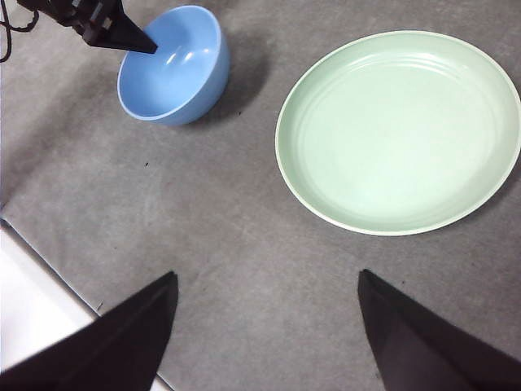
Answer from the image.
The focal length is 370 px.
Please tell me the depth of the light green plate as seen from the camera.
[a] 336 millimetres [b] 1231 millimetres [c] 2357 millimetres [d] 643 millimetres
[a]

